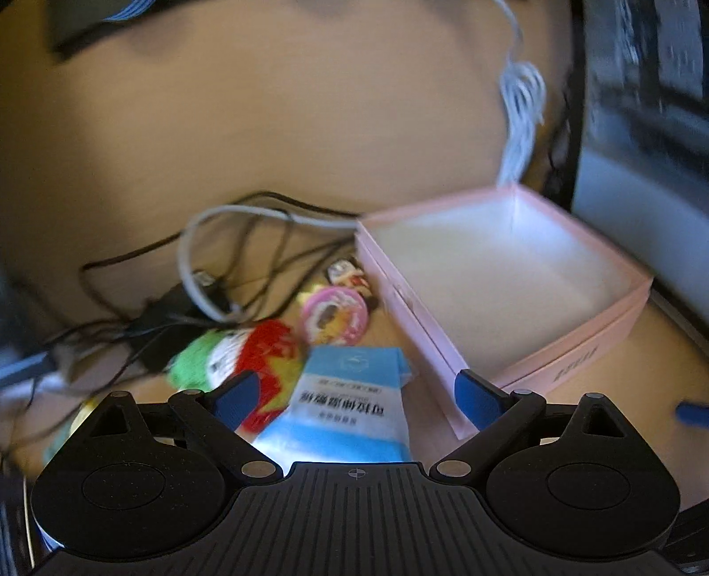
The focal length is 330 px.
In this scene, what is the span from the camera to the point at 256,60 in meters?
0.221

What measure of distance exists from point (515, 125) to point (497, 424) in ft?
1.128

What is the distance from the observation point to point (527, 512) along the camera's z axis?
0.145 feet

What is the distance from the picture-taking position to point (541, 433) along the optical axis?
0.080 m

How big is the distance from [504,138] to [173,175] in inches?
14.45

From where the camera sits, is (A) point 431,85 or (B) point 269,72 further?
(A) point 431,85

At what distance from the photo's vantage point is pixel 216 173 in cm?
26.6

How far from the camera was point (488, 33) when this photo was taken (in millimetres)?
261

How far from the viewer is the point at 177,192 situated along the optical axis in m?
0.260

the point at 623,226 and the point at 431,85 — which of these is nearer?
the point at 623,226

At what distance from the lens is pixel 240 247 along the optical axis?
0.315 meters

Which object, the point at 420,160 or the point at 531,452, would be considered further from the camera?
the point at 420,160

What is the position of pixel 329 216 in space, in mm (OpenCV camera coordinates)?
(-28, -79, 333)

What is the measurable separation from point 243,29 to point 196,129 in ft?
0.318

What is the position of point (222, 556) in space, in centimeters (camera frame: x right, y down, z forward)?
(-2.1, 4.0, 3.6)

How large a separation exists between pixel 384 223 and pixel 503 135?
0.201 metres

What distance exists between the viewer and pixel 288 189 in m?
0.303
